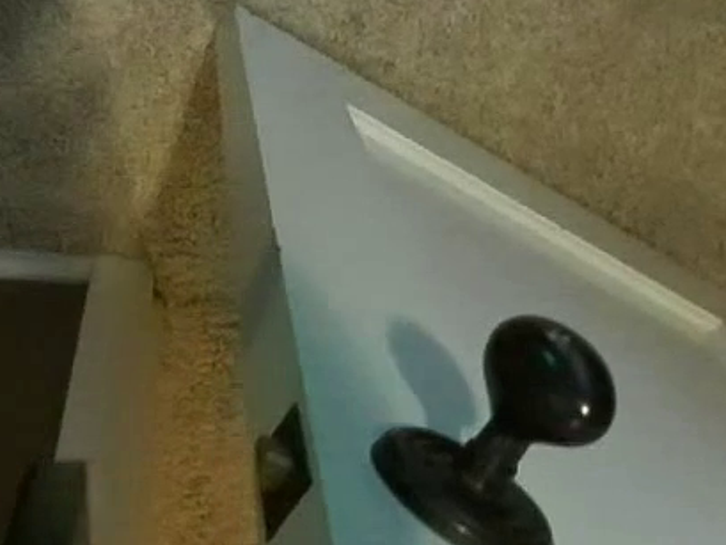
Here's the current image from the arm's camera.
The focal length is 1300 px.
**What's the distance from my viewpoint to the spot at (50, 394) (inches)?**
about 41.5 inches

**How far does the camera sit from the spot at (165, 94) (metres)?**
about 1.318 metres

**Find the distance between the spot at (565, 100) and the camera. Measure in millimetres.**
about 1381 millimetres

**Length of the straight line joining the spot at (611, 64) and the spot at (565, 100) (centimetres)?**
about 5.5 centimetres

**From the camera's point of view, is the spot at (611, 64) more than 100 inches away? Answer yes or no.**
no

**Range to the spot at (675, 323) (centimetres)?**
about 122.2 centimetres

